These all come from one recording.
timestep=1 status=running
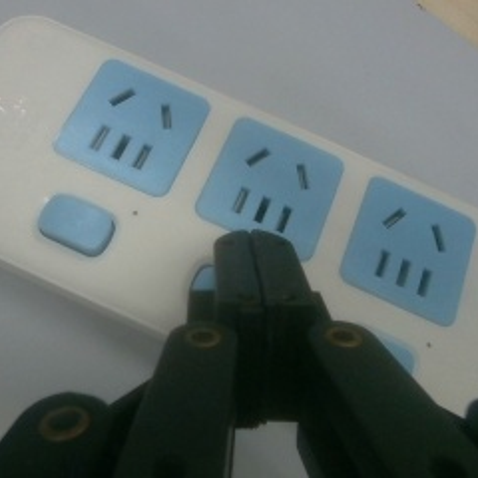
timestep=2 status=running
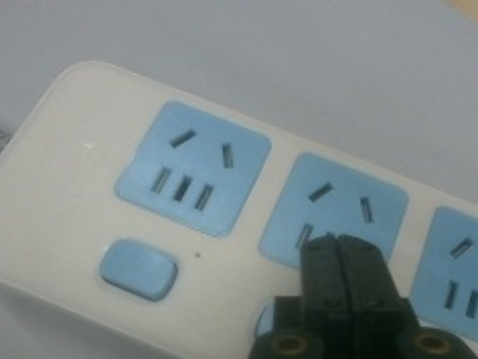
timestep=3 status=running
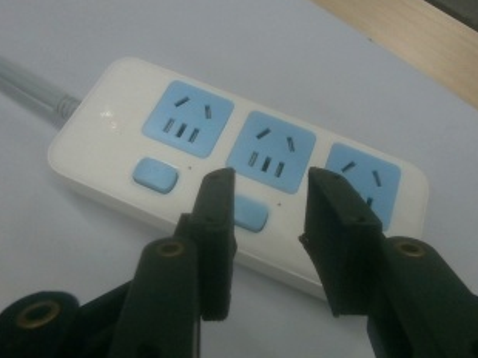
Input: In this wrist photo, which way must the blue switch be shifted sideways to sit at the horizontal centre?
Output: right
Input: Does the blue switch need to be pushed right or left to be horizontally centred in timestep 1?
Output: right
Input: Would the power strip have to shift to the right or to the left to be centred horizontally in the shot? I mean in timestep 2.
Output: right
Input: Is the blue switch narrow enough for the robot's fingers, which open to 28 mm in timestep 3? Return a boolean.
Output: true
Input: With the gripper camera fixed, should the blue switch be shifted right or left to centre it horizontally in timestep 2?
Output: right
